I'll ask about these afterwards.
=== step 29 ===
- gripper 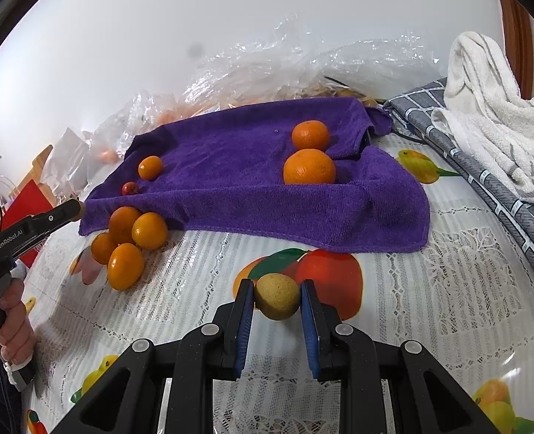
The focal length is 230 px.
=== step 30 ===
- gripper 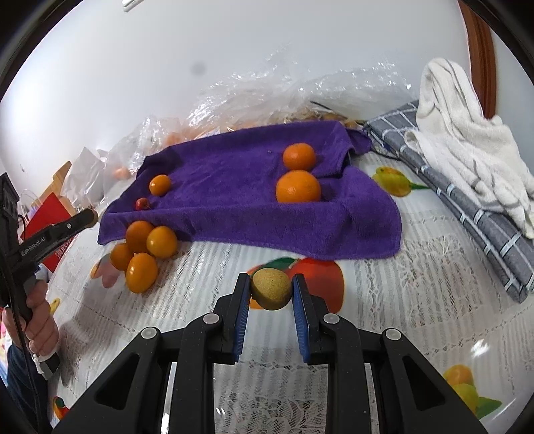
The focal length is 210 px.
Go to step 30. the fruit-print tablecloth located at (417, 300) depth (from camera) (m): 0.113
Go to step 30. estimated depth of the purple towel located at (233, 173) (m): 0.277
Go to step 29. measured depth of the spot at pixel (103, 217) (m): 0.230
